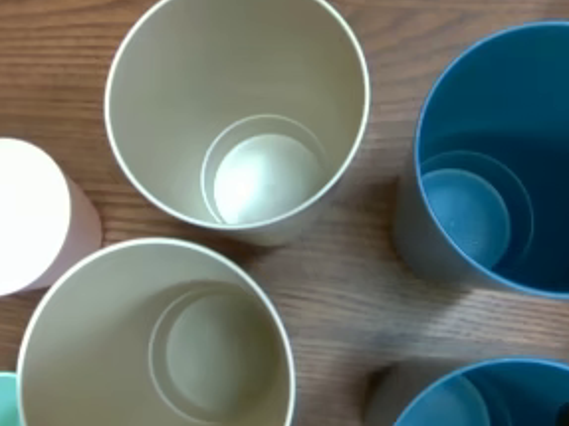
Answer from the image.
Prompt: If I'm looking through this camera, how far away is the spot at (x=10, y=319)?
Response: 37.4 centimetres

Prompt: If I'm looking through this camera, how far away is the spot at (x=254, y=214)?
Response: 37.5 centimetres

Prompt: If I'm looking through this camera, how far away is the spot at (x=534, y=56)?
Response: 23.0 centimetres

Prompt: If I'm looking through this camera, how far away is the spot at (x=258, y=20)?
Response: 25.0 centimetres

Prompt: If I'm looking through this camera, how far away is the spot at (x=427, y=272)?
Response: 33.8 centimetres

Prompt: If I'm looking through this camera, how far away is the spot at (x=552, y=365)?
Response: 19.9 centimetres

Prompt: If I'm looking through this camera, how far away is the spot at (x=18, y=335)?
Response: 37.2 centimetres

Prompt: Tell me the distance between the spot at (x=427, y=272) and the spot at (x=18, y=335).
Response: 23.6 centimetres

